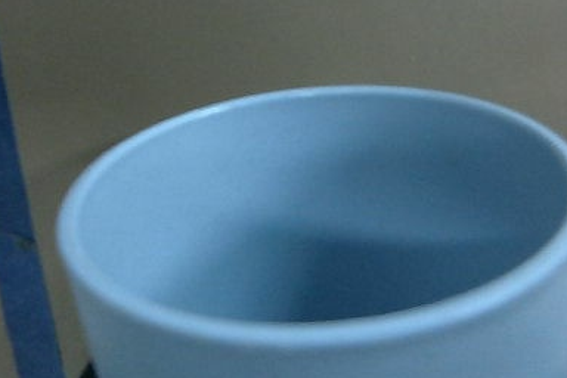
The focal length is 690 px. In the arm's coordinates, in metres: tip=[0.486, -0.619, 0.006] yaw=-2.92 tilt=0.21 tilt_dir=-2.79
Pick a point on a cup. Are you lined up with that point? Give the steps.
Cup: at (328, 265)
Spot straight below the gripper: (313, 325)
Offset right in the image ≈ 0.003 m
Offset up in the image ≈ 0.016 m
Image right, in the arm's axes = (cos(yaw), sin(yaw)) = (cos(-2.92), sin(-2.92)) = (-0.976, -0.220)
Image up, in the arm's axes = (-sin(yaw), cos(yaw)) = (0.220, -0.976)
Move = offset right × image right + offset up × image up = 0.003 × (-0.976, -0.220) + 0.016 × (0.220, -0.976) = (0.001, -0.016) m
Target = tip + move = (0.486, -0.619) + (0.001, -0.016) = (0.487, -0.635) m
Length of the move = √(0.001² + (-0.016)²) = 0.016 m
Lined up (within 0.02 m)? 0.016 < 0.02, so yes
